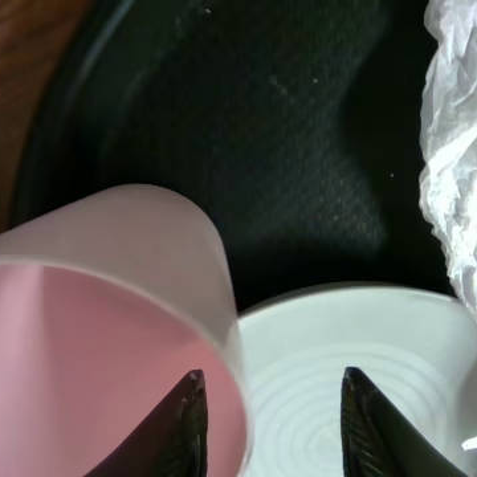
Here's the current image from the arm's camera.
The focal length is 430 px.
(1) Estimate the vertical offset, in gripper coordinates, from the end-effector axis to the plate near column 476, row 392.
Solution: 0.073 metres down.
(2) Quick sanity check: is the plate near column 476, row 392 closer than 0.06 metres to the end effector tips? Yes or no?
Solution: No.
